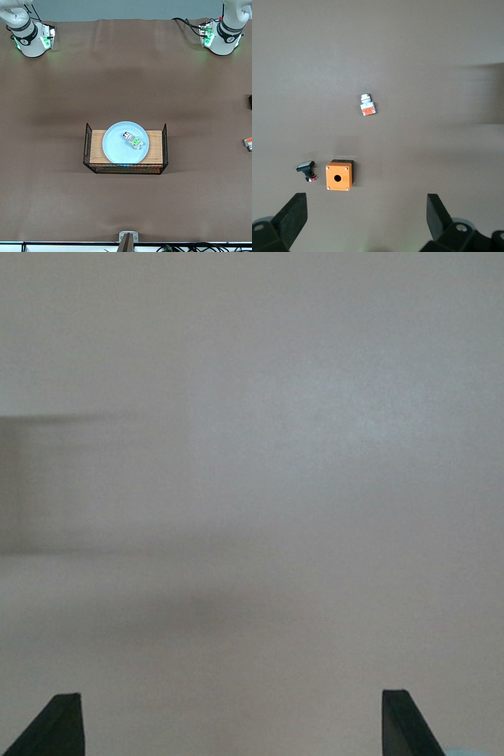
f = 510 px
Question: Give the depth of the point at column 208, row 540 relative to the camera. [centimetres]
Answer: 63.1 cm

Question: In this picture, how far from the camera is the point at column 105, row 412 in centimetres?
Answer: 62.4 cm

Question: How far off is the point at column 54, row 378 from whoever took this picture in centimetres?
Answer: 62.4 cm

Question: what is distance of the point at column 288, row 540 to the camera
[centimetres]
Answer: 62.7 cm

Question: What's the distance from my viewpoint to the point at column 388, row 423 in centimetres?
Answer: 61.0 cm

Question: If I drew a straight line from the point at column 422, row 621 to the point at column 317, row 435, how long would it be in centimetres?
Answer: 26.8 cm

